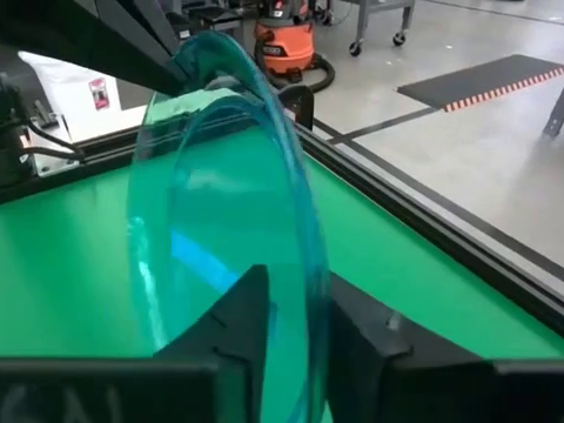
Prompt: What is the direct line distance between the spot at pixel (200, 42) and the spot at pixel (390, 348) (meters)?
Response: approximately 0.120 m

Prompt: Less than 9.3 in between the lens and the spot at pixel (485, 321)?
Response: no

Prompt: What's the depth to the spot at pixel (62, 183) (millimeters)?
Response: approximately 448 mm

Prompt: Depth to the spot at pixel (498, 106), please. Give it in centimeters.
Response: approximately 262.8 cm

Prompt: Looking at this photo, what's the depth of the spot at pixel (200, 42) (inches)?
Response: approximately 5.3 in

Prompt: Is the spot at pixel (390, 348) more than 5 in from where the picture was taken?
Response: no

